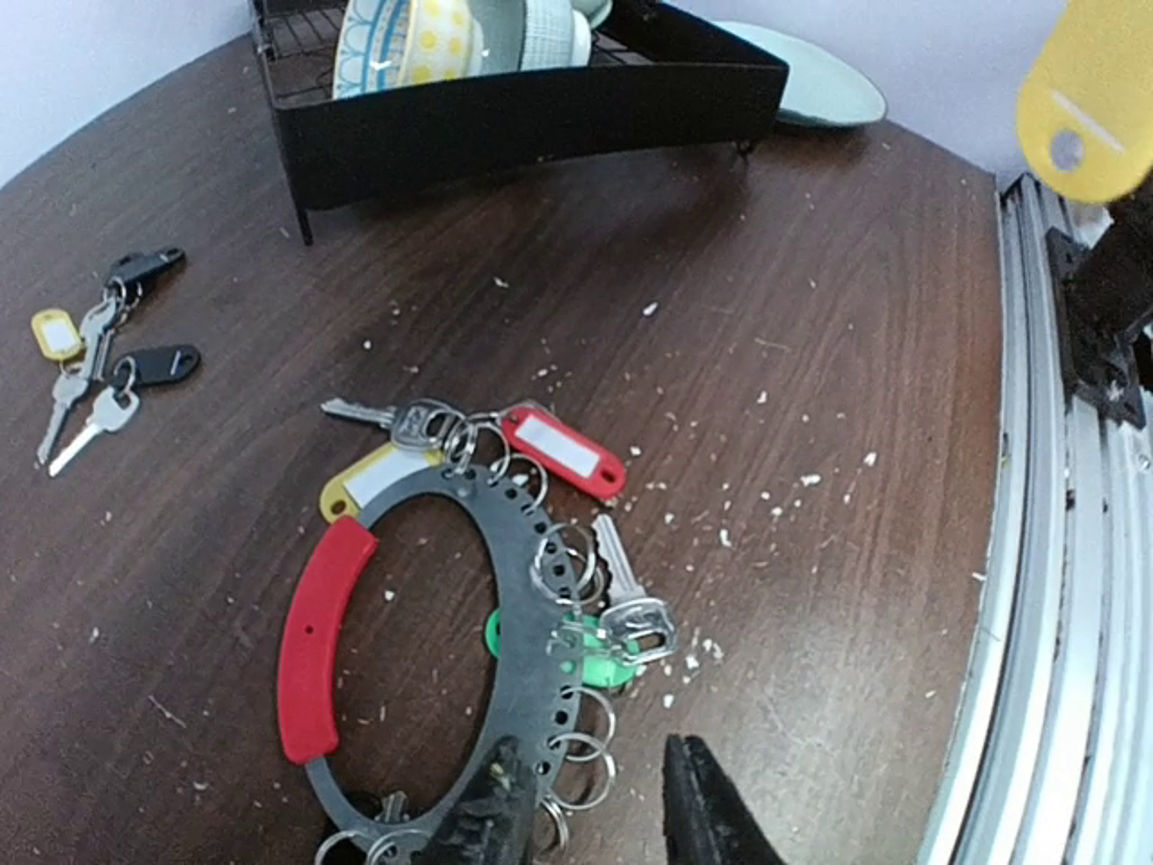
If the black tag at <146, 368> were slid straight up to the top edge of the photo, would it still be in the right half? no
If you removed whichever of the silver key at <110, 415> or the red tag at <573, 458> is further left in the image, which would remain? the red tag
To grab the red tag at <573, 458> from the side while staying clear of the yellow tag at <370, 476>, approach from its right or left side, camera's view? right
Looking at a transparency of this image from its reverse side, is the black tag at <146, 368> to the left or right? right
